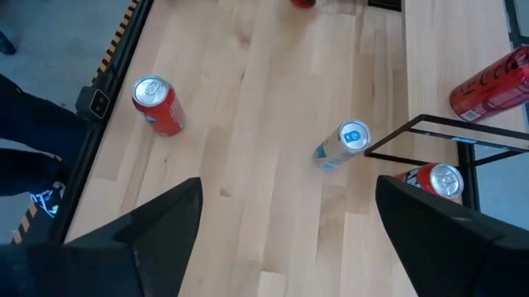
### Tell me whether the red canned beverage seen at (x=154, y=99) is left or right of the end effector.
left

### What is the distance between the camera and the can seen at (x=436, y=177)?
0.413 m

### Compute the distance along the gripper's forward axis from the finger tips to the red canned beverage seen at (x=154, y=99).
0.304 m

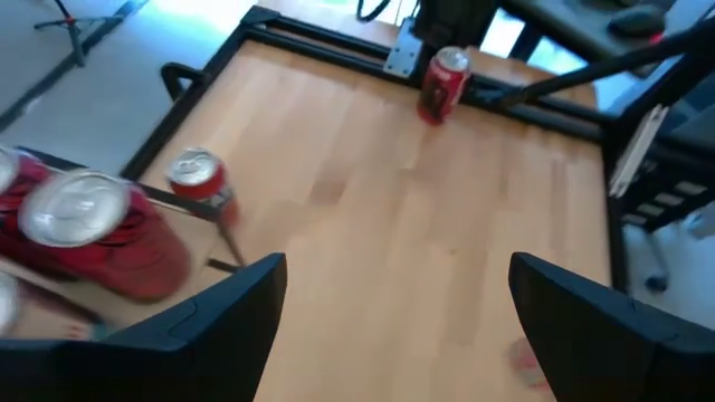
### Tell me whether the Coke can seen at (x=38, y=314) is left or right of the end effector.
left

### What is the distance between the camera and the Coke can seen at (x=38, y=314)?
0.191 m

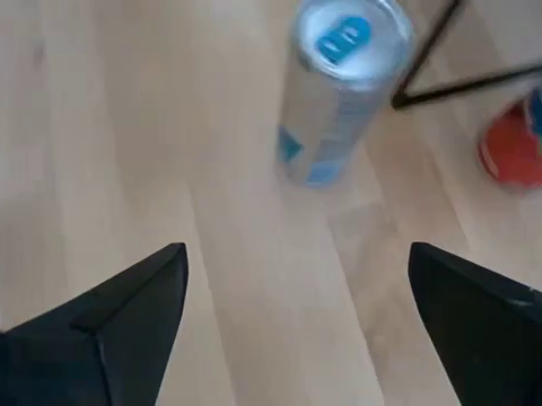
### Tell me whether the silver-blue can seen at (x=352, y=35) is left or right of the end effector.
right

### What is the distance between the camera and the silver-blue can seen at (x=352, y=35)?
0.155 m

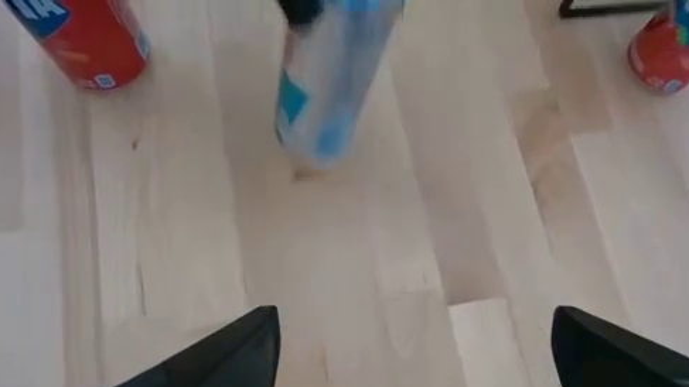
### Tell me whether the can seen at (x=88, y=33) is left or right of the end effector.
left

### What is the distance between the camera and the can seen at (x=88, y=33)?
0.289 m

